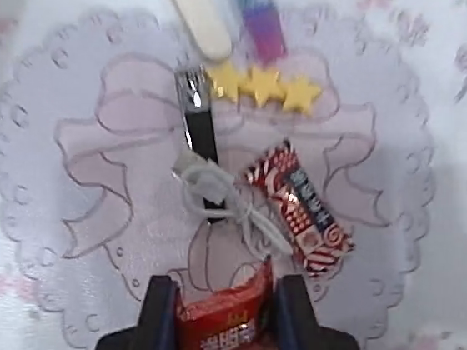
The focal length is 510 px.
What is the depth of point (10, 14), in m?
0.246
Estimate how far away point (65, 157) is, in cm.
23.9
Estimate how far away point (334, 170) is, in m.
0.260
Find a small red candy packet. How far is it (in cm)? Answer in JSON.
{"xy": [221, 330], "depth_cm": 11.6}
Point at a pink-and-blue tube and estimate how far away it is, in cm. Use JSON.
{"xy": [257, 7], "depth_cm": 24.9}
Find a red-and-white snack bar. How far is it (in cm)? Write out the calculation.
Pixel: (303, 211)
Edges: (264, 156), (336, 268)
Span in the image = sqrt((336 - 264)^2 + (268 - 156)^2) = 133 px
Real span ≈ 6.6 cm
Distance from the camera = focal length * real span / span in the image = 510 * 6.6 / 133 = 25.3 cm
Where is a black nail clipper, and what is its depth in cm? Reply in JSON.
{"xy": [198, 123], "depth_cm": 24.1}
